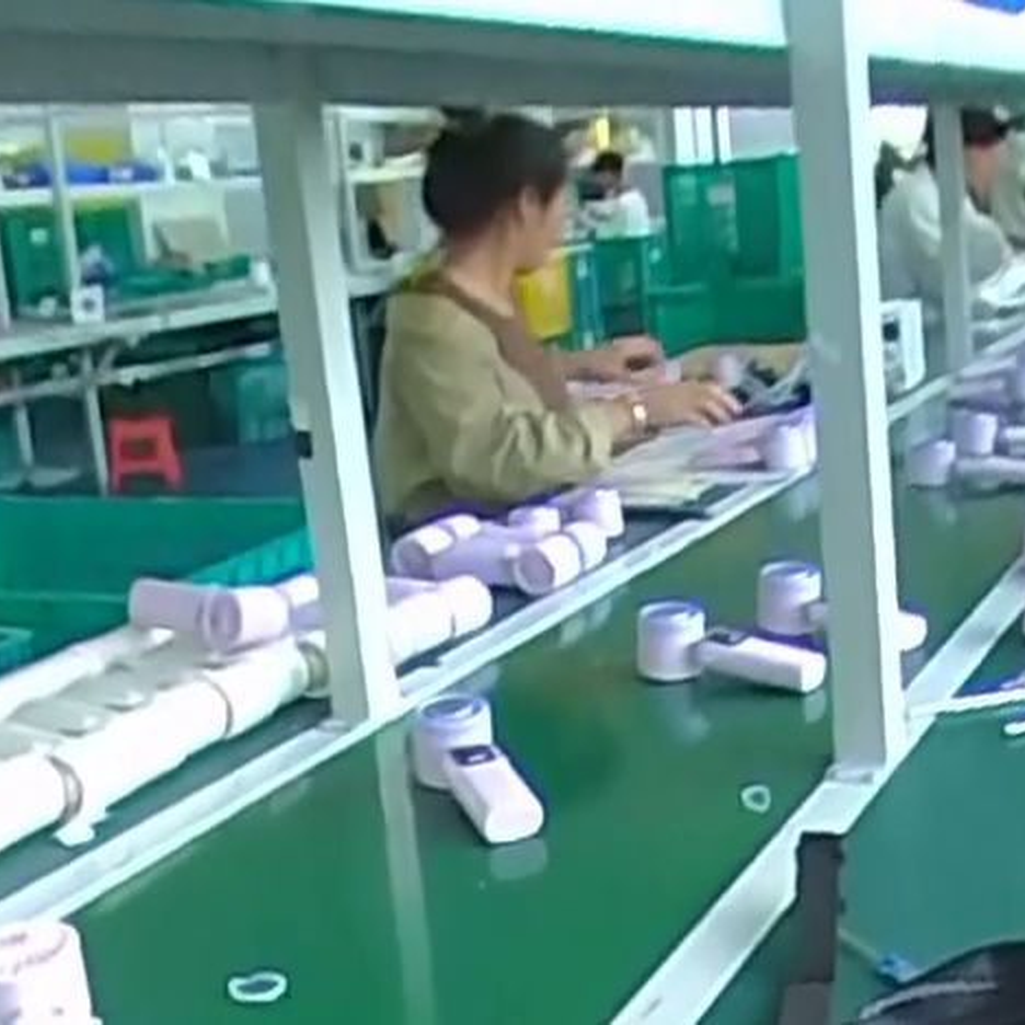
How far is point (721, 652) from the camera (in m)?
1.367
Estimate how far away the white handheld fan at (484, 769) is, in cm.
113.4
